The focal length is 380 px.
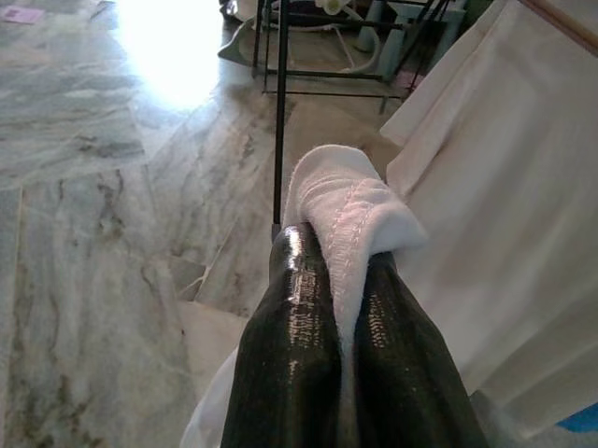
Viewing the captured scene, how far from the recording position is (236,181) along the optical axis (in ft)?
3.446

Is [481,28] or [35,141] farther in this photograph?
[35,141]

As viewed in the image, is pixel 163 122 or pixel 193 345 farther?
pixel 163 122

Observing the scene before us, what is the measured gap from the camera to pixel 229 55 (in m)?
1.360

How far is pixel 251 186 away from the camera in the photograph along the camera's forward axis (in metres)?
1.046

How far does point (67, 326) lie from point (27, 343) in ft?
0.228

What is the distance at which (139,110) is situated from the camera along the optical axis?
1.186m

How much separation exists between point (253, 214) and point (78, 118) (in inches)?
25.12

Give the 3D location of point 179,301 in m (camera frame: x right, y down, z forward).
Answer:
(-0.263, 0.168, 0.808)

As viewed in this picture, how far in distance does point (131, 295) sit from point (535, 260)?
2.450 feet

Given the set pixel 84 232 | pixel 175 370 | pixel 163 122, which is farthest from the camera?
pixel 163 122

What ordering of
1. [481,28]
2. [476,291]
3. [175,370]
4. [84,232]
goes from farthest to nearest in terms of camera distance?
[84,232] → [175,370] → [476,291] → [481,28]

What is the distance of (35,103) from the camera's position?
44.75 inches

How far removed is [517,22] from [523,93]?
68mm

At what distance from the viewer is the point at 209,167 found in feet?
3.508

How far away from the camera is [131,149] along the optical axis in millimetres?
1070

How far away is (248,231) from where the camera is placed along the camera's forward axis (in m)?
0.945

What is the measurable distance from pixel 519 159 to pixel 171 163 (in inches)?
35.15

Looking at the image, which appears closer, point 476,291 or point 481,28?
point 481,28

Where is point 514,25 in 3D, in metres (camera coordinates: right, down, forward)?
(0.210, -0.195, 0.366)

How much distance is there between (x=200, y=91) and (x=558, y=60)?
115.5cm

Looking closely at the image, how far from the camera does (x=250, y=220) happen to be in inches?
38.17

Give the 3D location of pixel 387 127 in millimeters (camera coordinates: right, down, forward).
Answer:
(120, -135, 525)
